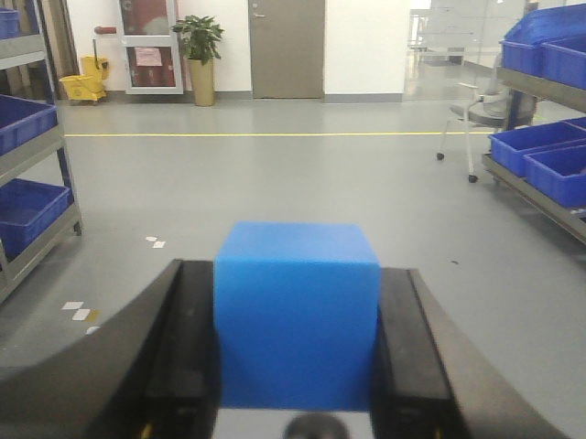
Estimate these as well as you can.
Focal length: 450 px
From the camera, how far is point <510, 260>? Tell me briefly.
Point <510, 260> lies at roughly 2.03 metres from the camera.
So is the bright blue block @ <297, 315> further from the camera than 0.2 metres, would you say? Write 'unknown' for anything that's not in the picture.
nope
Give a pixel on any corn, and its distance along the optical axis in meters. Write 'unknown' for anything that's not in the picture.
unknown
